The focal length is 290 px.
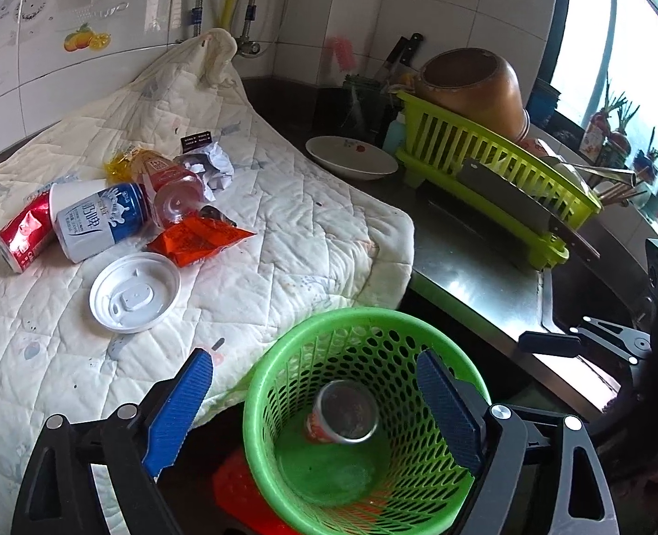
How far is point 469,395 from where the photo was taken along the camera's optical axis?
0.262ft

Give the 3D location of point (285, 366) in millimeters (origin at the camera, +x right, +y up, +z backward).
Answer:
(-45, -104, -287)

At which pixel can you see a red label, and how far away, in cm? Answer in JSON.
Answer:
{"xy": [172, 188], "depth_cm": 27.2}

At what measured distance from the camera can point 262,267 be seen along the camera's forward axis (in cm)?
29.7

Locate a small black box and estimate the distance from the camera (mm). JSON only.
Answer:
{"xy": [197, 140], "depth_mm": 340}

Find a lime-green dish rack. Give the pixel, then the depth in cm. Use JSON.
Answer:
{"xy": [475, 198], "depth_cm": 46.0}

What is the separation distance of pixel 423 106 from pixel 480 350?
1.330 feet

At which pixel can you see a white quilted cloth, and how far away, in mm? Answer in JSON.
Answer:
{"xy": [266, 253], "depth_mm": 312}

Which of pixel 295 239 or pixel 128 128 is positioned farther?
pixel 128 128

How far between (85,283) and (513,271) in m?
0.61

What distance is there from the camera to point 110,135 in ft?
1.24

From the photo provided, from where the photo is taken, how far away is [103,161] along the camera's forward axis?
374 millimetres

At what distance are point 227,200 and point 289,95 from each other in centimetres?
46.5

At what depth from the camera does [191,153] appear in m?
0.33

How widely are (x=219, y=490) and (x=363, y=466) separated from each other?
9.62 inches

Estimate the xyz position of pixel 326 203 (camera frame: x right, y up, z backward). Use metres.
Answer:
(-0.003, 0.092, -0.410)

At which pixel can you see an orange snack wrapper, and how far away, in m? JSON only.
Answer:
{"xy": [198, 242], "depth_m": 0.270}

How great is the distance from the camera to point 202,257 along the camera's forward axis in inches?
9.51

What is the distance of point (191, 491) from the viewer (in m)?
0.33

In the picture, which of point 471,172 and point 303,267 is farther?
point 471,172

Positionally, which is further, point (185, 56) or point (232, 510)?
point (185, 56)

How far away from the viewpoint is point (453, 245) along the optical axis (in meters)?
0.43

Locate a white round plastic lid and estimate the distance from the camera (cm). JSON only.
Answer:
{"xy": [135, 293], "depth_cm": 23.5}
